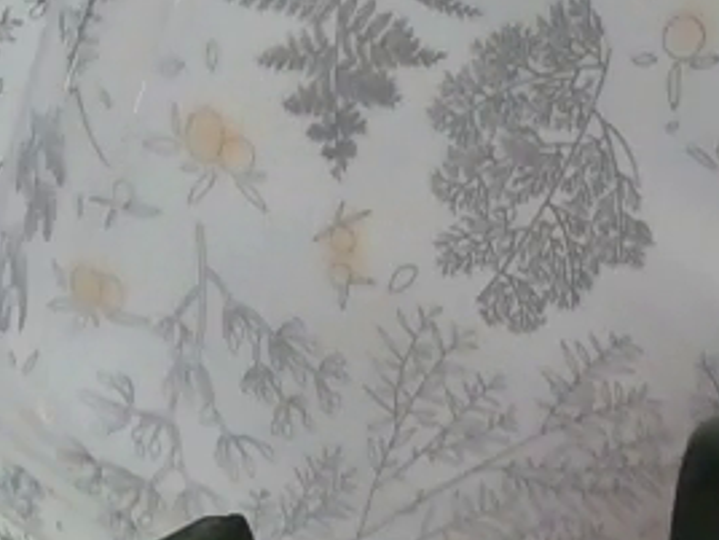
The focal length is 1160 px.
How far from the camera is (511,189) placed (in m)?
0.27

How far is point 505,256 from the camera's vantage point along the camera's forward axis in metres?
0.27

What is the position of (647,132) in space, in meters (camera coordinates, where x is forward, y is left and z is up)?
(0.247, -0.063, 0.030)

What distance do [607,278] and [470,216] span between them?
0.116 ft

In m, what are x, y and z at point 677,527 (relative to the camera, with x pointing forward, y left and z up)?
(0.188, -0.054, -0.044)

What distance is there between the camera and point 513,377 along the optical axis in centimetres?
27.4

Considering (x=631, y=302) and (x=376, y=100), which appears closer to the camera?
(x=631, y=302)

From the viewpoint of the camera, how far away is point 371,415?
296mm

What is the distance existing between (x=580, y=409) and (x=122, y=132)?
136mm

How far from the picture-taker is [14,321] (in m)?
0.34

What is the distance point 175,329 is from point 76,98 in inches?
2.47

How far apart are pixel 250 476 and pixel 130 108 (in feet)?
0.33

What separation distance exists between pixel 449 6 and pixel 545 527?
0.12 metres

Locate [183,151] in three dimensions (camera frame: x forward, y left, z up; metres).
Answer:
(0.306, 0.041, 0.028)

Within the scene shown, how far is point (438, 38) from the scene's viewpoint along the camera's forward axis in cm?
26.6

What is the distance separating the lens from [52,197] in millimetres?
329

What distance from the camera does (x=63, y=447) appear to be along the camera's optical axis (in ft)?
1.14

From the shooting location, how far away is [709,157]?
24.1cm

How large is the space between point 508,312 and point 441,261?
0.02 meters
